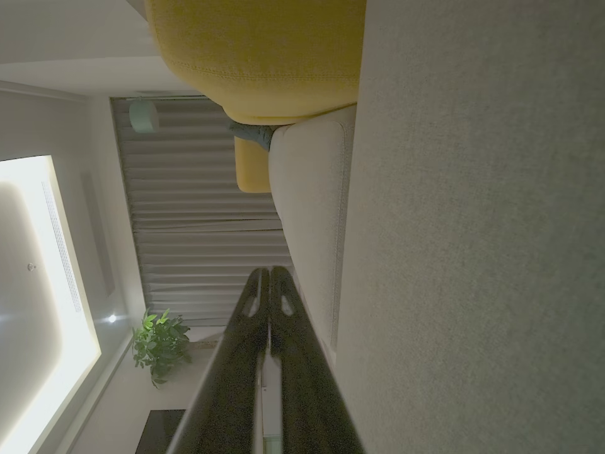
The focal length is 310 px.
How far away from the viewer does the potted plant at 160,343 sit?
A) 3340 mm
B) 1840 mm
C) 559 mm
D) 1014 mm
A
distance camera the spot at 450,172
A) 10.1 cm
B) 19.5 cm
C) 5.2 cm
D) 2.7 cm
B
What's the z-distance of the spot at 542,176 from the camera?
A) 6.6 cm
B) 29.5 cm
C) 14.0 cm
C
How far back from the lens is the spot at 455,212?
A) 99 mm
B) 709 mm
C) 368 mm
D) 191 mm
D
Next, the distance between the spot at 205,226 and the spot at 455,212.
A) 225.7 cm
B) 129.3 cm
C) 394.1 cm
C
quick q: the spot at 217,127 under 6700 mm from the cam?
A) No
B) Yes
B
